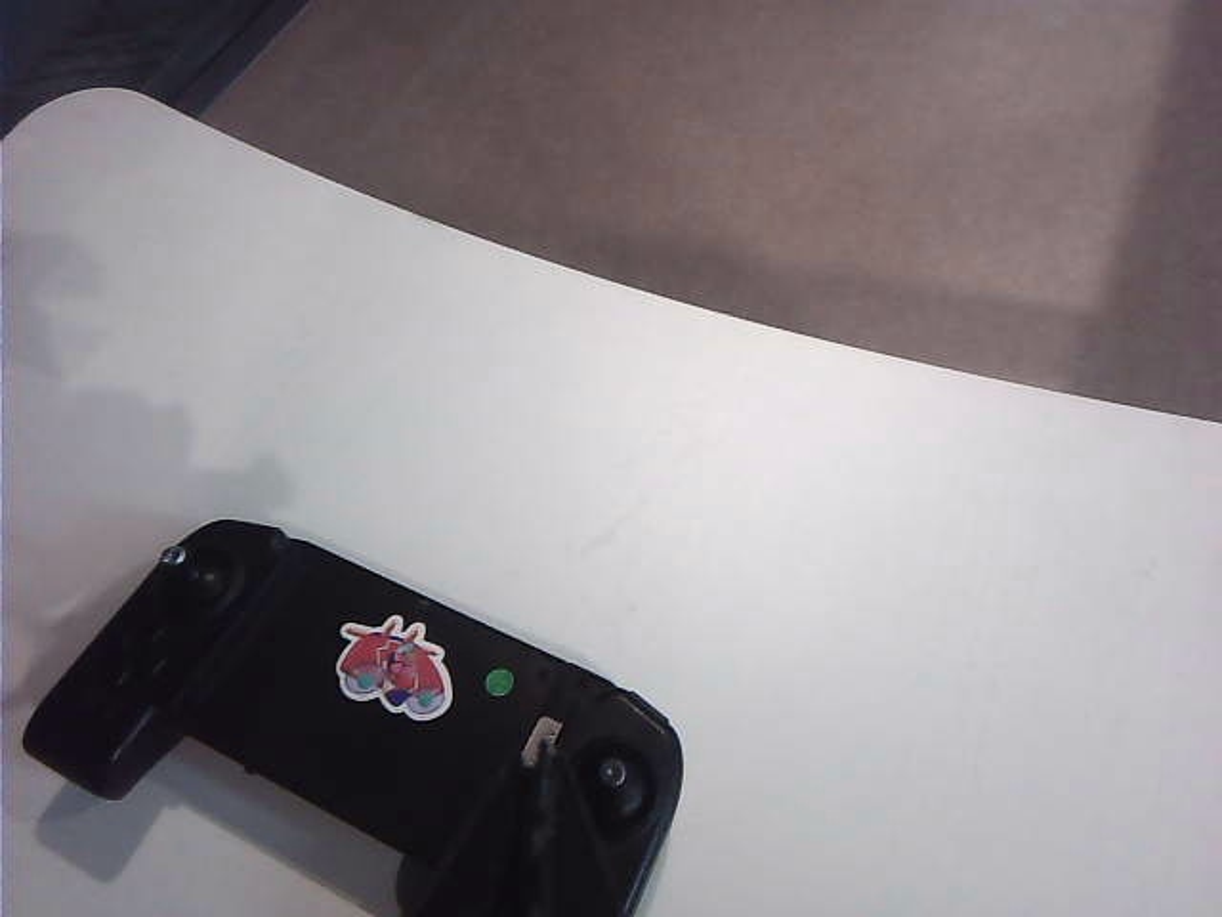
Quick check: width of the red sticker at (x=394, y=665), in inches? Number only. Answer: 1.5
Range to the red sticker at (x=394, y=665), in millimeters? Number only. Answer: 307
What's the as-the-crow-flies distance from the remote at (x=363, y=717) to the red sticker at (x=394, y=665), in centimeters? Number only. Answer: 1.9
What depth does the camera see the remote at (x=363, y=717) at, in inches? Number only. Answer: 11.7
